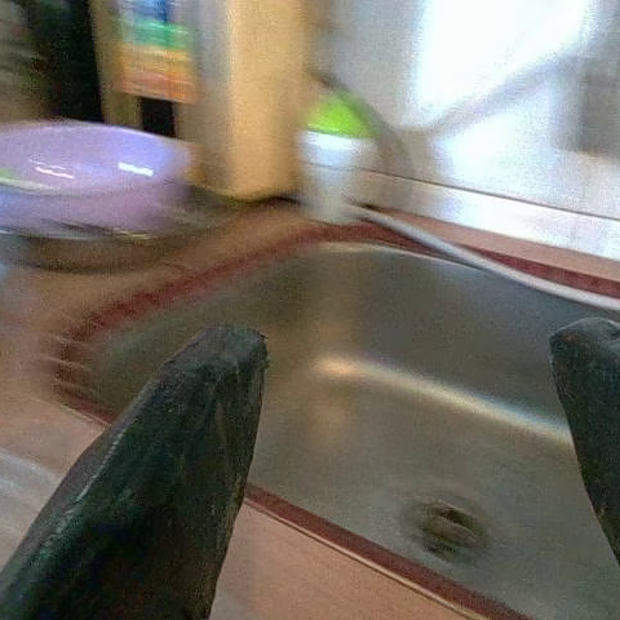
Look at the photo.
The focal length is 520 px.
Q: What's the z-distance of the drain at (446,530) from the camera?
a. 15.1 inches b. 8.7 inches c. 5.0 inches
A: a
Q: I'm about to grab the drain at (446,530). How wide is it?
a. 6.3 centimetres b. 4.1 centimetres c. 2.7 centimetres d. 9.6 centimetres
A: a
